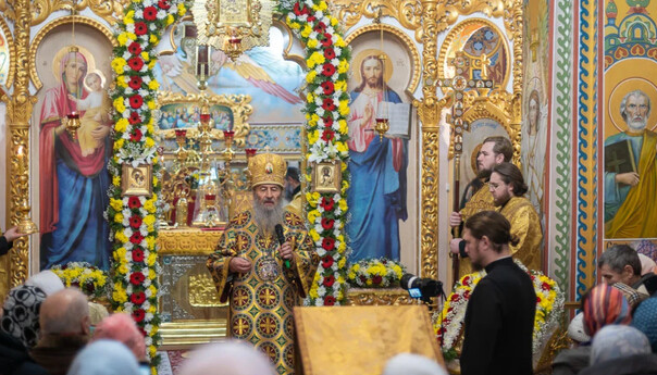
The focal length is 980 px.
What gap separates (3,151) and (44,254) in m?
1.25

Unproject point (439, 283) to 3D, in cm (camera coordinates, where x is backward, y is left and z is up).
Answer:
(-789, -90, -77)

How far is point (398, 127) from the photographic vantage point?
1167cm

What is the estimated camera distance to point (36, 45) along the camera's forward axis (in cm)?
1114

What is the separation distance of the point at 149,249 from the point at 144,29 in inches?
94.3

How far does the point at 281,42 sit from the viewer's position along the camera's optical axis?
1476 cm

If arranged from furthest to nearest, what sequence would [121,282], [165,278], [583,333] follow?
[165,278]
[121,282]
[583,333]

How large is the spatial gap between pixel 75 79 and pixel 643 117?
6290 millimetres

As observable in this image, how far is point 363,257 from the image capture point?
37.9 ft

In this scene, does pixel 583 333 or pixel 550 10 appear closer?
pixel 583 333

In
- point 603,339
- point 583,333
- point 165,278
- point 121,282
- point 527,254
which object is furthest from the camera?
point 165,278

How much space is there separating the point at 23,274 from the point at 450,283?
16.2ft

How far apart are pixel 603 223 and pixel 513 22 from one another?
140 inches

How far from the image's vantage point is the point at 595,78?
8.72m

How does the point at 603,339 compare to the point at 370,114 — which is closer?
the point at 603,339

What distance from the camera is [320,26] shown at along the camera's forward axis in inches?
431

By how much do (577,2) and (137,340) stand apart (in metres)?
5.99

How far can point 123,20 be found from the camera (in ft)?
35.3

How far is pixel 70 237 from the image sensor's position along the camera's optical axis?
11139 mm

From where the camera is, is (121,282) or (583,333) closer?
(583,333)

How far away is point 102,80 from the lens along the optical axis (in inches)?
445

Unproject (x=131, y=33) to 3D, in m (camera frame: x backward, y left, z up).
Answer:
(-10.67, 2.15, 1.68)

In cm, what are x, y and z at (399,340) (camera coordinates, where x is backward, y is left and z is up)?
(-487, -36, -77)
